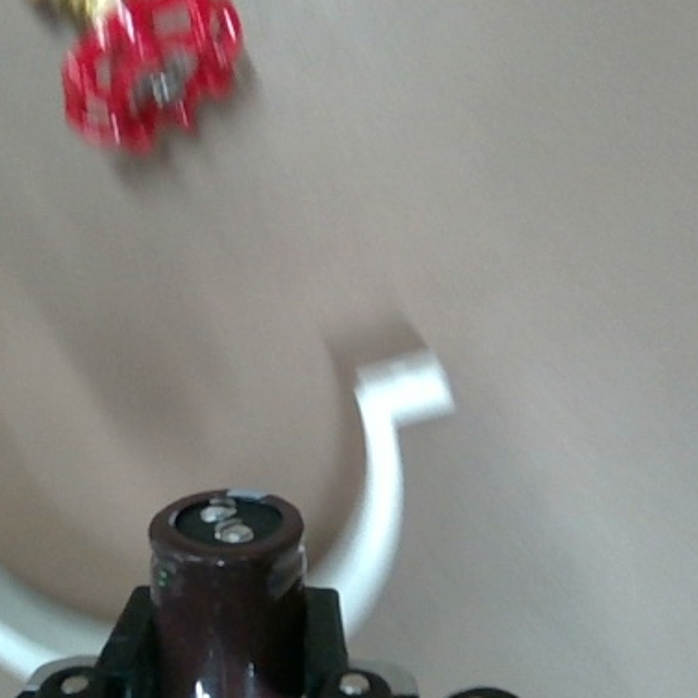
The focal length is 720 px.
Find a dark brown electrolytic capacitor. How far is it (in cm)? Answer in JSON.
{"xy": [228, 556], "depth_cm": 12.6}
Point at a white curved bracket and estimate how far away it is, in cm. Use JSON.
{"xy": [15, 624], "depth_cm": 24.9}
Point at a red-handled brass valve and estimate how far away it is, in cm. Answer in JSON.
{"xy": [158, 47], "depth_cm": 17.3}
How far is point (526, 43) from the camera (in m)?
0.204
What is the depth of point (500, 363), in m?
0.230
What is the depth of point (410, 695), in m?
0.126
